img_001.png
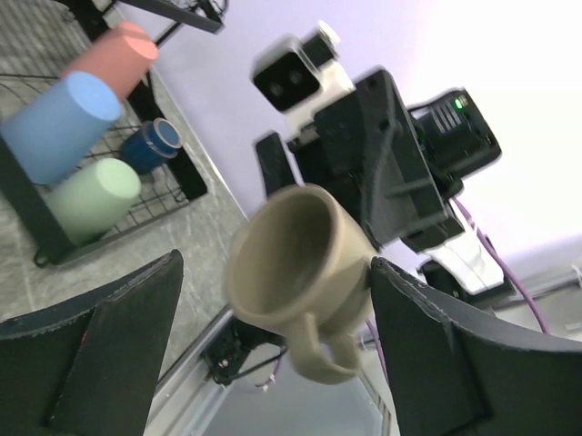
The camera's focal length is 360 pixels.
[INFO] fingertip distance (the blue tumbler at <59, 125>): 34.1cm.
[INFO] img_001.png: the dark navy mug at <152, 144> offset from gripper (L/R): Left 20.0cm.
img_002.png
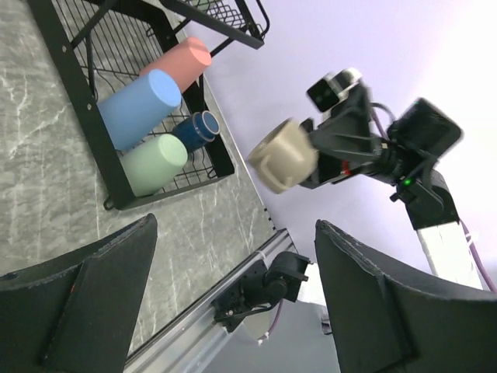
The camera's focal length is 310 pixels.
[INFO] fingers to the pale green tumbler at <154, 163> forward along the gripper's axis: 21.6cm.
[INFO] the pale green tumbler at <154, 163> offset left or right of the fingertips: Left 12.8cm.
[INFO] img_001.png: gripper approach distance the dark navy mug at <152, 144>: 33.5cm.
